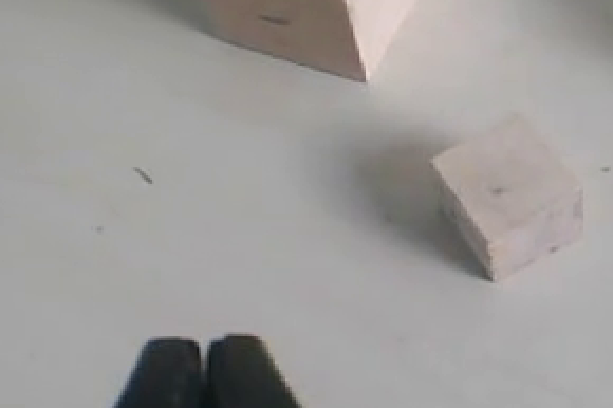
what sideways direction should the smallest cube @ (512, 197) move in to be centred in the image horizontally?

left

Is the smallest cube @ (512, 197) narrower than 6 centimeters or not? Reply YES or NO.

YES

